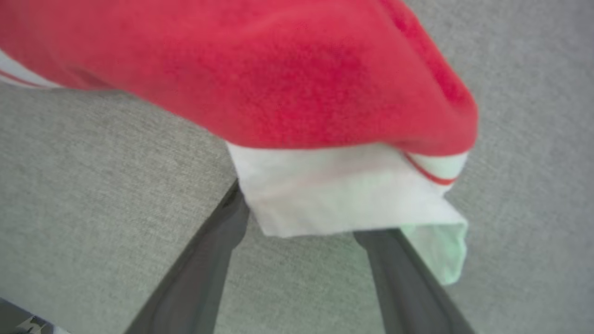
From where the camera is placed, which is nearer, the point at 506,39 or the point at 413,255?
the point at 413,255

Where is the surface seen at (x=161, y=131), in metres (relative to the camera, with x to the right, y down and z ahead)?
(-0.055, -0.014, 0.093)

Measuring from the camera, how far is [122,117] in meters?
0.09

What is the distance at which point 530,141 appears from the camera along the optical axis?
10.5 cm

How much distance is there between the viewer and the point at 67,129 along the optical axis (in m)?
0.09

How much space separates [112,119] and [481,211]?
0.17 m

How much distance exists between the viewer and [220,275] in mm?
72

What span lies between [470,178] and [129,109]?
15.4 cm

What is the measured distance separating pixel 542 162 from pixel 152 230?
190 millimetres

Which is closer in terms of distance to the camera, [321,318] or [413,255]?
[413,255]

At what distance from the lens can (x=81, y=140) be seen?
92 mm

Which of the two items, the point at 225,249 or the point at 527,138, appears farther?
the point at 527,138

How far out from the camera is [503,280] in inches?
4.40

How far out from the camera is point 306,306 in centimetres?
10.8

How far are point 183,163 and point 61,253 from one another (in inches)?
2.97

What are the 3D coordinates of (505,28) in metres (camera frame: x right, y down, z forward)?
(0.099, -0.064, 0.100)

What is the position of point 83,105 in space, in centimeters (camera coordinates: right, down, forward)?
(-8.7, -2.4, 9.0)

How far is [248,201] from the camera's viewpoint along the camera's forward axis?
90 mm

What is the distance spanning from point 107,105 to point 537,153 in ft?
0.65

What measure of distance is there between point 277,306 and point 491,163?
12.3cm

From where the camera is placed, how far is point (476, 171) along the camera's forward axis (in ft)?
0.34
